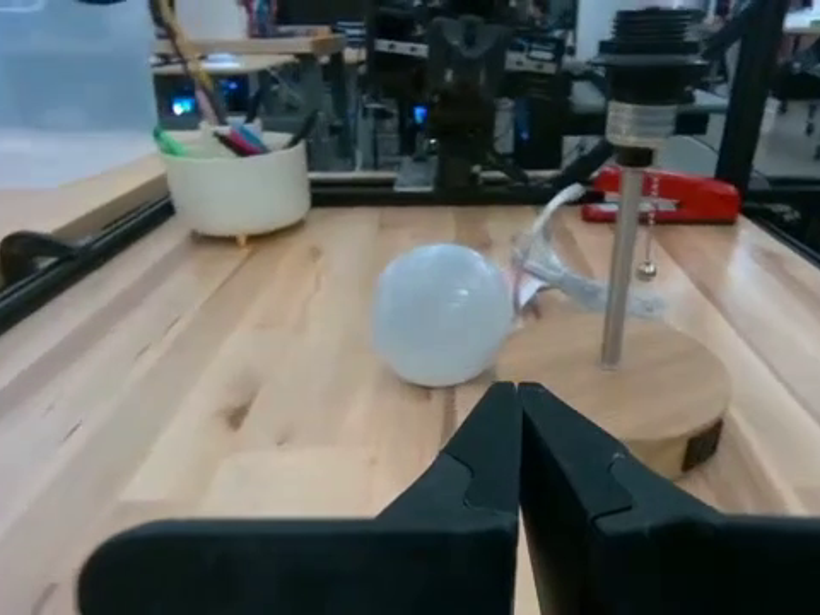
> open gripper how much for the white globe? Measure in inches.
3.6 inches
> Distance of the white globe from the lens? Measure in inches.
13.6 inches
